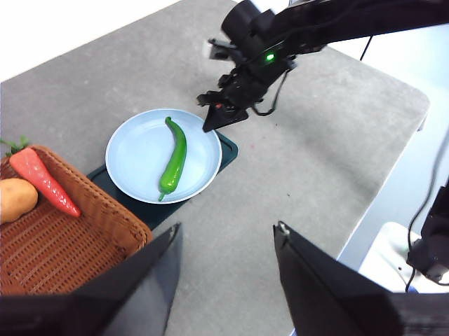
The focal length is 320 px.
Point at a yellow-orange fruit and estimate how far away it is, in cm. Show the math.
Pixel: (14, 199)
Edges: (18, 178), (18, 218)
Size in pixels = 218 - 178 = 40 px
Physical size ~ 6.1 cm
Depth = focal length * physical size / size in pixels = 320 * 6.1 / 40 = 48.8 cm
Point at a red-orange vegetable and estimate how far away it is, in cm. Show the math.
Pixel: (45, 180)
Edges: (16, 152), (79, 215)
Size in pixels = sqrt((79 - 16)**2 + (215 - 152)**2) = 89 px
Physical size ~ 13.8 cm
Depth = focal length * physical size / size in pixels = 320 * 13.8 / 89 = 49.6 cm
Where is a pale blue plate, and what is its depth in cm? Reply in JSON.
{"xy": [134, 150], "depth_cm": 62.9}
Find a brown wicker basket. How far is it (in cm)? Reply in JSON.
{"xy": [71, 245], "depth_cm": 48.9}
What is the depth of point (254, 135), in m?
0.688
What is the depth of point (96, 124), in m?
0.667
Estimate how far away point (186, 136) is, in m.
0.658
